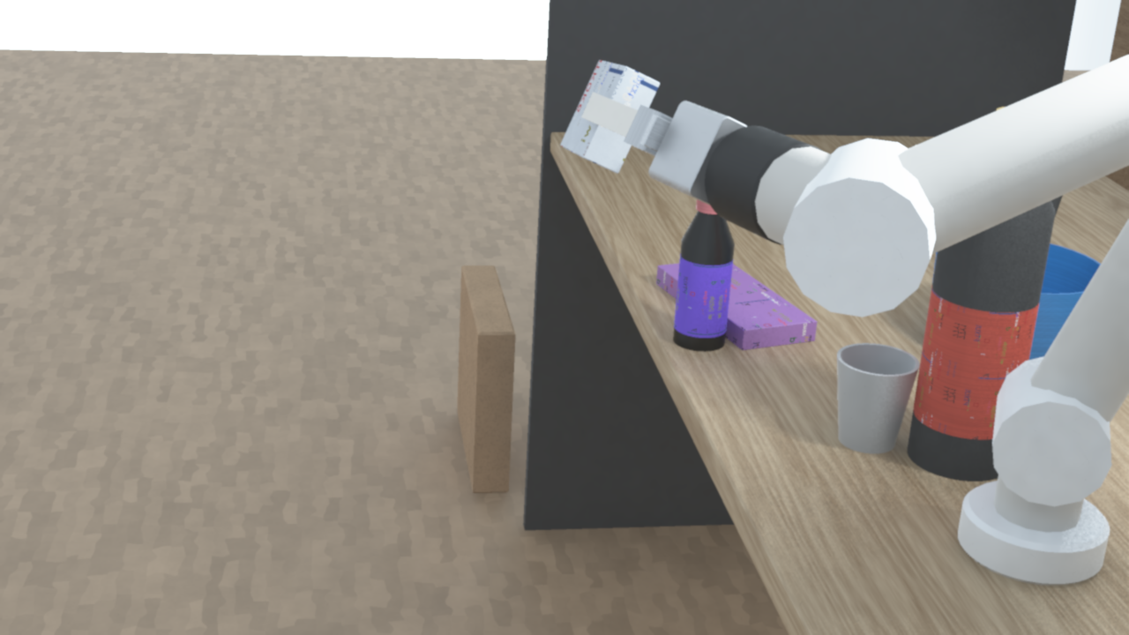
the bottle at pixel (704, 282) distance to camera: 1.51 m
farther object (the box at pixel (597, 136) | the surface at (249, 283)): the surface at (249, 283)
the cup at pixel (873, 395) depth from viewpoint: 1.32 m
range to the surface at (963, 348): 1.27 m
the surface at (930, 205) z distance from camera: 0.90 m
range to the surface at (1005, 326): 1.26 m
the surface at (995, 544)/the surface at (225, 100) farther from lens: the surface at (225, 100)
